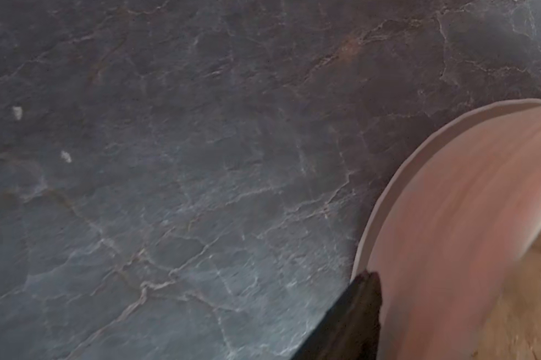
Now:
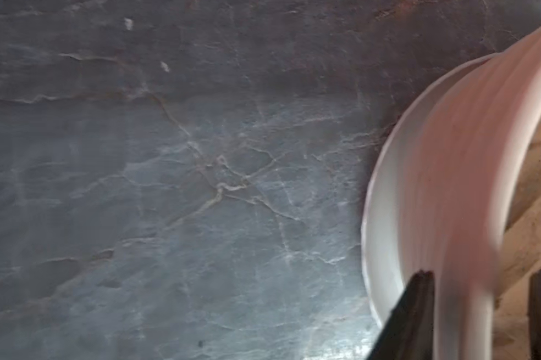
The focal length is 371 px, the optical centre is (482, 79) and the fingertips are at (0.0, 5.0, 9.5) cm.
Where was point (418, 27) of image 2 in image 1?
[366, 70]
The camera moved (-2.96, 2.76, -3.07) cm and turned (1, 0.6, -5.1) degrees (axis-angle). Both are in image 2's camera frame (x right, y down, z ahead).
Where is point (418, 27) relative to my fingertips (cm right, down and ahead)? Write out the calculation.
Match in image 1: (366, 70)
Lens distortion: small
With the camera's turn undone = (366, 70) rotated by (-1, -0.6, 5.1) degrees = (363, 66)
Parallax in x = 363 - 418 = -55 px
Pixels from centre = 363 - 482 = -119 px
Depth = (focal length * move right - pixels from centre * move ahead) / parallax = (371 * (-2.96) - (-119) * (-3.07)) / (-55) = (-1098.16 - 365.33) / (-55) = -1463.49 / (-55) = 26.6 cm
Right of the camera: about -4.6 cm
Down from the camera: about -3.5 cm
From the fingertips = (right, down, depth) - fingertips = (-4.6, -3.5, 26.6) - (0.0, 5.0, 9.5) = (-4.6, -8.5, 17.1) cm
Between the fingers? no
